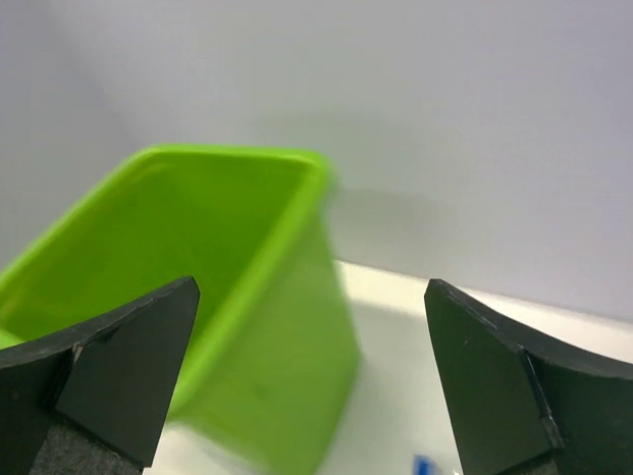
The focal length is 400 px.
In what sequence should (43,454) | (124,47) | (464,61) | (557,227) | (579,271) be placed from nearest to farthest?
(43,454) < (464,61) < (557,227) < (579,271) < (124,47)

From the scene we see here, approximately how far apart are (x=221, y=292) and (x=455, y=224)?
0.393 metres

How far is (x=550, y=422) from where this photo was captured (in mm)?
65

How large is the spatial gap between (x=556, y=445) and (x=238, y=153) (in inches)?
17.05

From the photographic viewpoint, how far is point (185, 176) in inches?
20.75

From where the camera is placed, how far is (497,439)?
0.283ft

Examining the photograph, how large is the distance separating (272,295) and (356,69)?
292mm

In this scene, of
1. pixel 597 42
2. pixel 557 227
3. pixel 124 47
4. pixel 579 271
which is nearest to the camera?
pixel 597 42

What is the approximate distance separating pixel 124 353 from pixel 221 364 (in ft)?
0.719

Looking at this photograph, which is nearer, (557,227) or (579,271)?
(557,227)

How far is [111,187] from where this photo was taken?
50.5cm

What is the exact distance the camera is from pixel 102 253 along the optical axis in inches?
19.85

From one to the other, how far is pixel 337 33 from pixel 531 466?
470mm

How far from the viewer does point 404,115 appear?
1.620 ft

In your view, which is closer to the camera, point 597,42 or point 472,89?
point 597,42

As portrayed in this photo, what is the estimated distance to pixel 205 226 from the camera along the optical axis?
0.587 m

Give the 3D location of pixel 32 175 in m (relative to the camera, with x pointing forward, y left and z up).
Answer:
(0.688, 0.488, 0.106)

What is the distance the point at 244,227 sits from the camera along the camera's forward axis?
0.551m

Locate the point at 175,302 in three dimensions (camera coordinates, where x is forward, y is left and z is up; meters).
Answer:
(0.132, 0.046, -0.021)

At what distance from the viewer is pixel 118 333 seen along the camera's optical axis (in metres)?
0.097

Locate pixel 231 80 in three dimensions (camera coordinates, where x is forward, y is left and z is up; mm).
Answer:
(583, 123, 229)

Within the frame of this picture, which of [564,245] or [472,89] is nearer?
[472,89]

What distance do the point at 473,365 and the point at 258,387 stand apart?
0.309 metres
